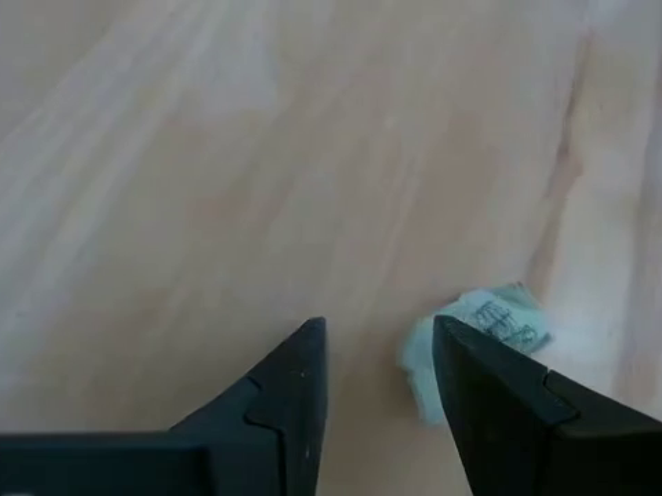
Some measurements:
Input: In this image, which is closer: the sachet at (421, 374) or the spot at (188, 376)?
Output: The nearer one is the spot at (188, 376).
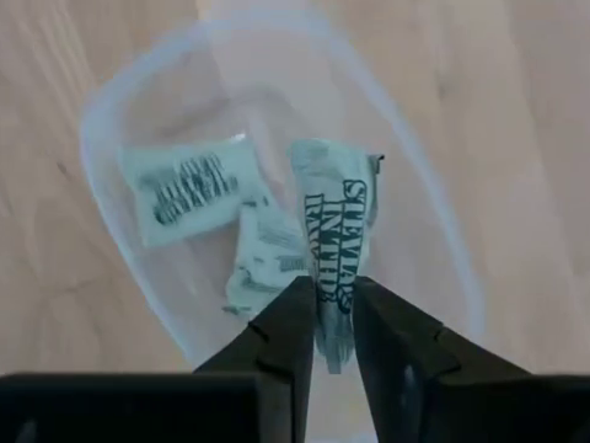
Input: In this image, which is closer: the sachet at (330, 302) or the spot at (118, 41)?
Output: The nearer one is the sachet at (330, 302).
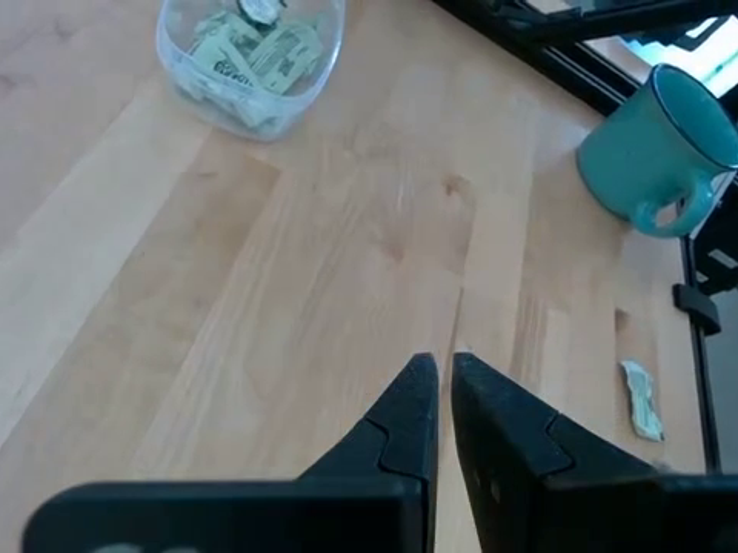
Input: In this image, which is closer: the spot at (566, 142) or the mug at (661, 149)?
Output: The nearer one is the mug at (661, 149).
